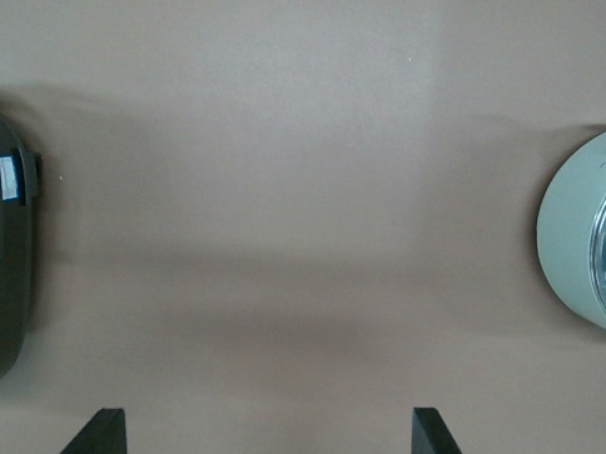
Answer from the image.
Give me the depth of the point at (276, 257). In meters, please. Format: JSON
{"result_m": 0.600}

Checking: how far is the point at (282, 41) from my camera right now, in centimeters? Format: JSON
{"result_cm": 56.4}

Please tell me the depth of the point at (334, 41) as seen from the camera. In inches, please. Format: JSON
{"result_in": 22.2}

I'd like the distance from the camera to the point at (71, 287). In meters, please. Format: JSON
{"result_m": 0.607}

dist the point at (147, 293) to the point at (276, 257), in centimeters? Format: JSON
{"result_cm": 17.0}

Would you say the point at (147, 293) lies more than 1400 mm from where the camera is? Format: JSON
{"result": false}

